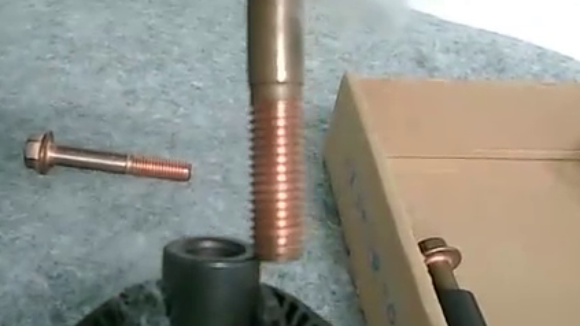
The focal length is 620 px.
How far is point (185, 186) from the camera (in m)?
0.291
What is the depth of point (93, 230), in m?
0.265
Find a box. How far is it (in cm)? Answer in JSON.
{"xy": [373, 222], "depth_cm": 24.0}
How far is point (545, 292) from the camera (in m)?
0.267
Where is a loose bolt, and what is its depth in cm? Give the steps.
Location: (107, 158)
Opposite edges: (23, 151), (179, 160)
Span in the image = sqrt((179 - 23)^2 + (160 - 151)^2) = 156 px
Real span: about 7.0 cm
Depth = focal length * real span / span in the image = 620 * 7.0 / 156 = 27.8 cm
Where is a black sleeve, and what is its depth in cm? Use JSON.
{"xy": [210, 325], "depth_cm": 11.0}
